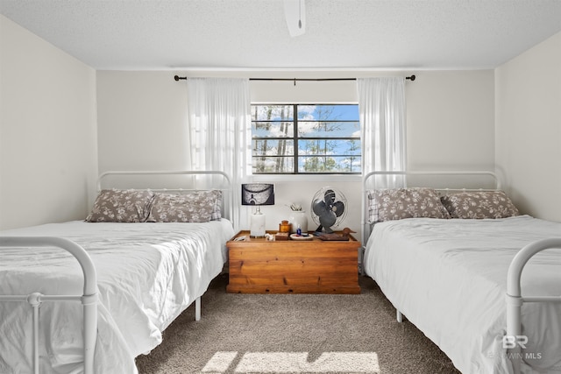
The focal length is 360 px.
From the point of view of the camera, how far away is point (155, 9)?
2494 millimetres

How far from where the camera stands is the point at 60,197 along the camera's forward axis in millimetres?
3268

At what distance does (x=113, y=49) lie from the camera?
3.22m

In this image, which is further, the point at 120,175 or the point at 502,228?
the point at 120,175

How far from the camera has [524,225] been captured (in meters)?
2.71

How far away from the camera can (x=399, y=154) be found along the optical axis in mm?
3684

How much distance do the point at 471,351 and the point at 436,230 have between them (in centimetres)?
133

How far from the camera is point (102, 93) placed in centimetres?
378

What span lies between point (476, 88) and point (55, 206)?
424 centimetres

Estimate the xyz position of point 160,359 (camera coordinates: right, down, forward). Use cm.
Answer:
(-63, 91, 192)

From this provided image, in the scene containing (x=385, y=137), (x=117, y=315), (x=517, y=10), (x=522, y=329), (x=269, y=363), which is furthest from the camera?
(x=385, y=137)

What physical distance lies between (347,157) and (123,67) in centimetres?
252

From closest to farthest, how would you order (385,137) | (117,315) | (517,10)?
(117,315)
(517,10)
(385,137)

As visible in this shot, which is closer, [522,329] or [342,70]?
[522,329]

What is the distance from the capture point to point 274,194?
147 inches

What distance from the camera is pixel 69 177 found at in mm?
3387

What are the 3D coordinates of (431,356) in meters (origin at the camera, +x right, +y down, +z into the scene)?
(0.80, 0.90, 1.92)

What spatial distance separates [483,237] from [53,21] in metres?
3.29

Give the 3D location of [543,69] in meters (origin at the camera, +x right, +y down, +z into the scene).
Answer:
(2.24, -1.00, 3.09)

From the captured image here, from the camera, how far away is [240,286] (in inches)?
120

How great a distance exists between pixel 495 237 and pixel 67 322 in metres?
2.18

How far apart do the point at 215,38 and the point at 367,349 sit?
255cm

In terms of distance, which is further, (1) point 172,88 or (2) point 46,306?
(1) point 172,88
